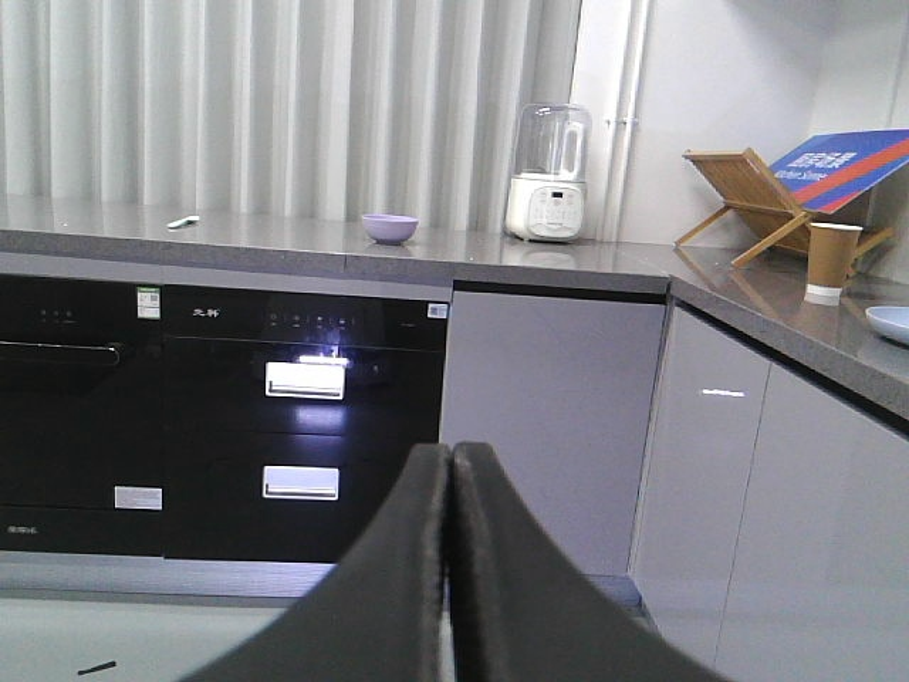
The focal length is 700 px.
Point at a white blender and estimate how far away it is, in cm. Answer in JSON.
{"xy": [550, 175], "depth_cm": 190.1}
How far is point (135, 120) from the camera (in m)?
2.02
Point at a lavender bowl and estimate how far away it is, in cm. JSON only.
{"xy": [391, 226], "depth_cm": 158.4}
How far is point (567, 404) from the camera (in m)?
1.55
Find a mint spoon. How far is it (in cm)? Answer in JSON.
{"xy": [183, 220], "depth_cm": 168.2}
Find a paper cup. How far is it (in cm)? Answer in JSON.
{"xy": [833, 262], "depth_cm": 133.7}
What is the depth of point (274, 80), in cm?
200.0
